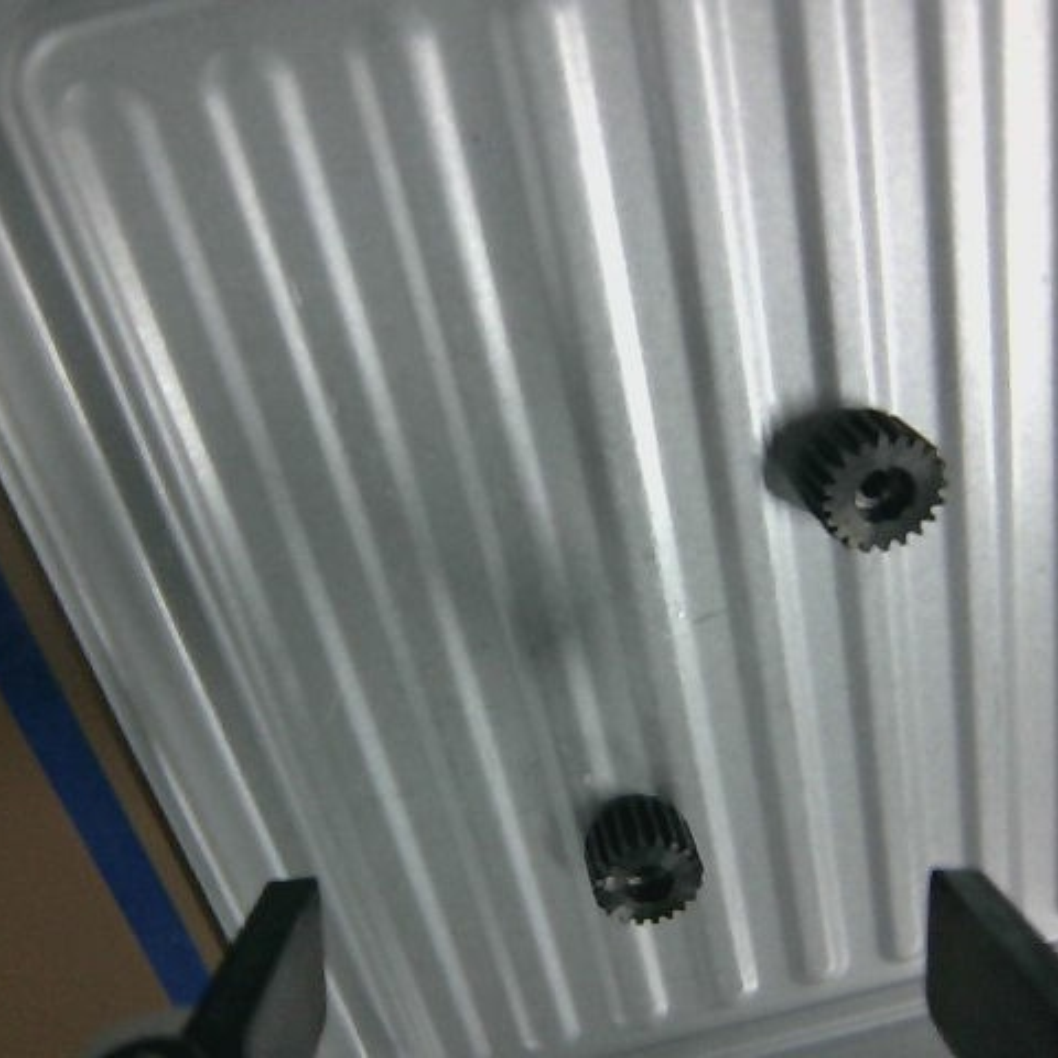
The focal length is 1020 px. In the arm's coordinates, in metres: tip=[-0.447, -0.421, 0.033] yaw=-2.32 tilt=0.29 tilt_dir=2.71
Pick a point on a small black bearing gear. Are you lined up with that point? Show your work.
Small black bearing gear: pixel (642, 858)
Where the gripper would land: (586, 766)
Offset right in the picture ≈ 0.009 m
Offset up in the picture ≈ -0.014 m
Picture right, in the arm's axes = (cos(yaw), sin(yaw)) = (cos(-2.32), sin(-2.32)) = (-0.681, -0.732)
Picture up, in the arm's axes = (-sin(yaw), cos(yaw)) = (0.732, -0.681)
Move = offset right * picture right + offset up * picture up = 0.009 * (-0.681, -0.732) + (-0.014) * (0.732, -0.681) = (-0.016, 0.003) m
Target = tip + move = (-0.447, -0.421) + (-0.016, 0.003) = (-0.463, -0.418) m
Distance to move = sqrt((-0.016)^2 + 0.003^2) = 0.016 m
Lined up (within 0.02 m)? 0.016 < 0.02, so yes
